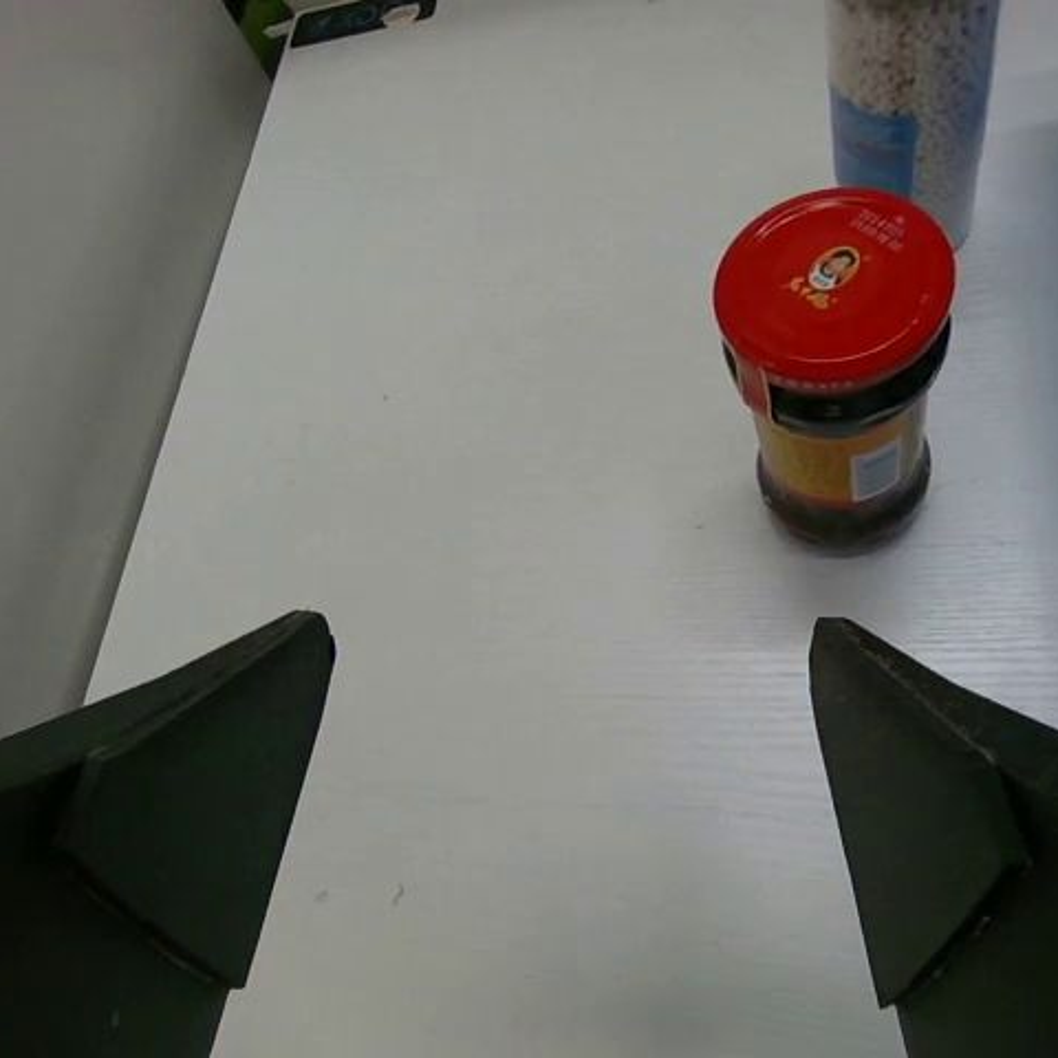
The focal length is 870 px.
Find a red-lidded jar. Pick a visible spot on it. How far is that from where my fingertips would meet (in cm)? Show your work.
Where the fingertips would meet: pixel (565, 634), depth ≈ 14.9 cm
Red-lidded jar: pixel (836, 287), depth ≈ 23.8 cm
Forward = object depth - fingertip depth = 23.8 - 14.9 = 8.9 cm
Right of the fingertips ≈ 7.2 cm
Down from the fingertips ≈ -8.5 cm
Total distance = √(forward² + right² + down²) = √(8.9² + 7.2² + (-8.5)²) = 14.3 cm
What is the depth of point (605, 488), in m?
0.390
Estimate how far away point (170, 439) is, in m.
0.481
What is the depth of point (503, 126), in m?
0.499
